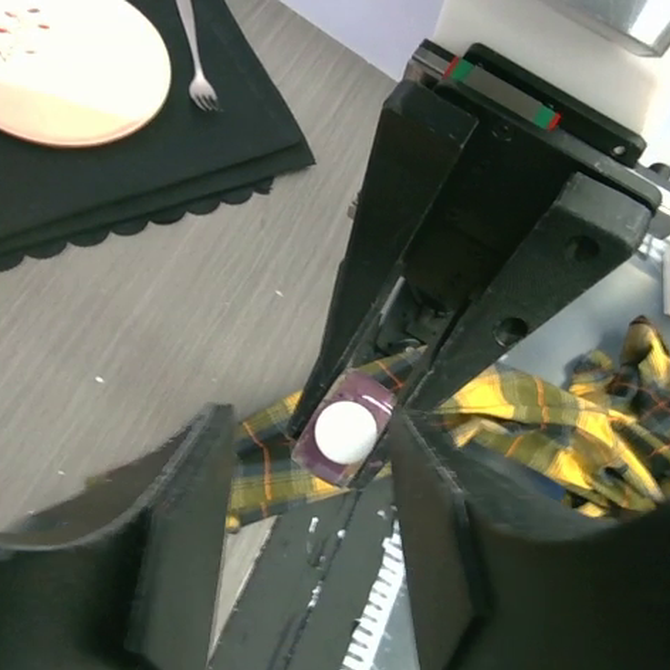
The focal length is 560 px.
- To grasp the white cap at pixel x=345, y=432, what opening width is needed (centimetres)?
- 1.8 centimetres
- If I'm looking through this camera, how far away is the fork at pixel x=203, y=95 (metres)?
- 0.585 metres
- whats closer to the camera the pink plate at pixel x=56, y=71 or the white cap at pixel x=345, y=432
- The white cap
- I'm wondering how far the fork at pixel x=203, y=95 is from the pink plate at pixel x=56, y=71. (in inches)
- 5.6 inches
